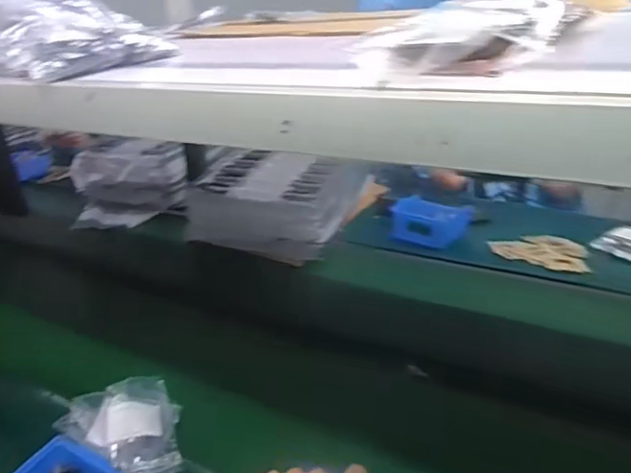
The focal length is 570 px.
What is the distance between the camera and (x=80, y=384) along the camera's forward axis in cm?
100.3

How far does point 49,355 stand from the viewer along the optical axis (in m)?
0.950

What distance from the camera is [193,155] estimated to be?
132.2cm

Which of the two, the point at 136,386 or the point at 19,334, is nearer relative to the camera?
the point at 136,386

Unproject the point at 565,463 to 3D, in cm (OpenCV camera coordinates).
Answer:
(39.7, 37.3, 109.7)

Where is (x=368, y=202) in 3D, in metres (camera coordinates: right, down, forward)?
(0.109, -0.084, 1.381)

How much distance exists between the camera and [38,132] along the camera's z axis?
176.5cm

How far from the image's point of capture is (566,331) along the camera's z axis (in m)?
1.125

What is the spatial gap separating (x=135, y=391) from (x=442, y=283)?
677 mm

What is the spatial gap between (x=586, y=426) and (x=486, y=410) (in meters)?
0.155

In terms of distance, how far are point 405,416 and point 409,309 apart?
0.684 ft

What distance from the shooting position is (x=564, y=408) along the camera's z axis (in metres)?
1.122

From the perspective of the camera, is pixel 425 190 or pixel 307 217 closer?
pixel 307 217

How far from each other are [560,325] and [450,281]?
0.632 ft

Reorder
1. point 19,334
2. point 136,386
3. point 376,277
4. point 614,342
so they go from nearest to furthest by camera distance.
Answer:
point 136,386 < point 19,334 < point 614,342 < point 376,277

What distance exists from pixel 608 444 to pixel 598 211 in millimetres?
823

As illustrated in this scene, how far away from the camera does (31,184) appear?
143.1cm

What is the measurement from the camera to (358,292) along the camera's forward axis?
4.086ft

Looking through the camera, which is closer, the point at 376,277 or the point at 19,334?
the point at 19,334

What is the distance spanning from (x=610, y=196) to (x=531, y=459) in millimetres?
861

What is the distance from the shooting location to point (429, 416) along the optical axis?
1.206 meters

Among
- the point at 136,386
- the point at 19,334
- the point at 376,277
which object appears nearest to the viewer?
the point at 136,386

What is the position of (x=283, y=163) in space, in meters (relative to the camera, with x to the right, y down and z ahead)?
(-0.081, -0.169, 1.302)
